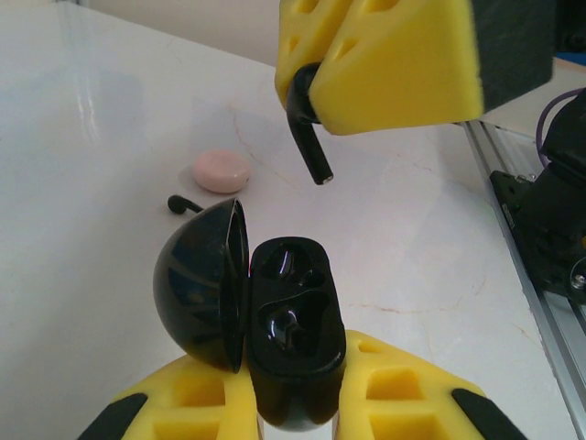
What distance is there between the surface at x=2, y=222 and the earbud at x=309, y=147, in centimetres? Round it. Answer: roughly 24 centimetres
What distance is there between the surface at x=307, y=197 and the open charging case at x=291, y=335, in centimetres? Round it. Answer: roughly 26 centimetres
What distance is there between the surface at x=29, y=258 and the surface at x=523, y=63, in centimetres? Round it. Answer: roughly 26 centimetres
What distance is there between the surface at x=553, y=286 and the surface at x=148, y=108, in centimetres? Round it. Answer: roughly 43 centimetres
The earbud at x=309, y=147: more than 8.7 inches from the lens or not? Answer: No
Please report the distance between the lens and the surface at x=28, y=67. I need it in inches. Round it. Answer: Somewhere near 16 inches.
